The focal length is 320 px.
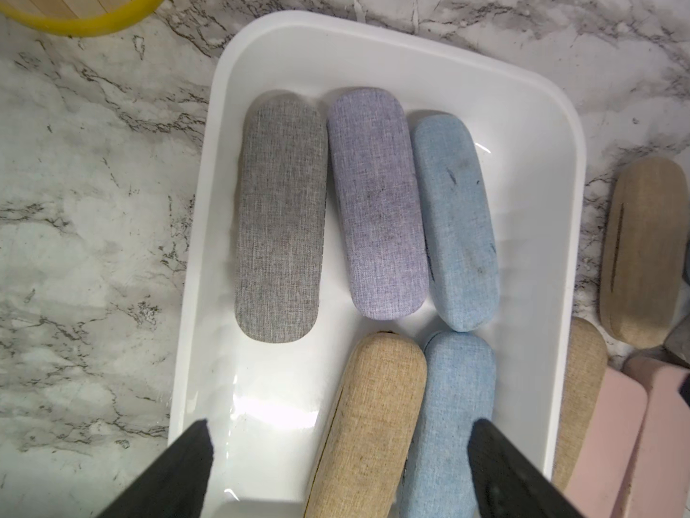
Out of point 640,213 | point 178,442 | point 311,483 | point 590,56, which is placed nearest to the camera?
point 178,442

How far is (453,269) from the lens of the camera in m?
0.240

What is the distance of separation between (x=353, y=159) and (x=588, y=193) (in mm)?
240

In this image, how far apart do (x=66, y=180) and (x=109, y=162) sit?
0.031 m

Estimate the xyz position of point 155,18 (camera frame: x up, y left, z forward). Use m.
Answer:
(0.164, 0.138, 0.223)

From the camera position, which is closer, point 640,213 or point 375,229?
point 375,229

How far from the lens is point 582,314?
31.7cm

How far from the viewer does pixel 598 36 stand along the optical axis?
0.992ft

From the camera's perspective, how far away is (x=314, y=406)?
258mm

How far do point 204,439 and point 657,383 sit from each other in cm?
38.5

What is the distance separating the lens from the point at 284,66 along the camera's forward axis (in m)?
0.204

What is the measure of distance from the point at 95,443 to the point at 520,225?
36.4 centimetres

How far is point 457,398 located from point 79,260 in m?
0.292

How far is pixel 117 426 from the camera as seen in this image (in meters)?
0.230

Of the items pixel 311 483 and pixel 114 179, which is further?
pixel 311 483

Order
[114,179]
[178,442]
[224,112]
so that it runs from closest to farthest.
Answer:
[178,442], [224,112], [114,179]

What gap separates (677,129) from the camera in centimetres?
32.6

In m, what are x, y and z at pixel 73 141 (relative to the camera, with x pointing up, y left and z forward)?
(0.078, 0.193, 0.216)

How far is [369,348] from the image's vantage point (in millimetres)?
230

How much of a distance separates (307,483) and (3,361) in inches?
9.30

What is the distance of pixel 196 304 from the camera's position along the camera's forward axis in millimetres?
170

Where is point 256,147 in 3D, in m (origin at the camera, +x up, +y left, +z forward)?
(0.070, 0.060, 0.212)

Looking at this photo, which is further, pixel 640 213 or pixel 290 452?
pixel 640 213
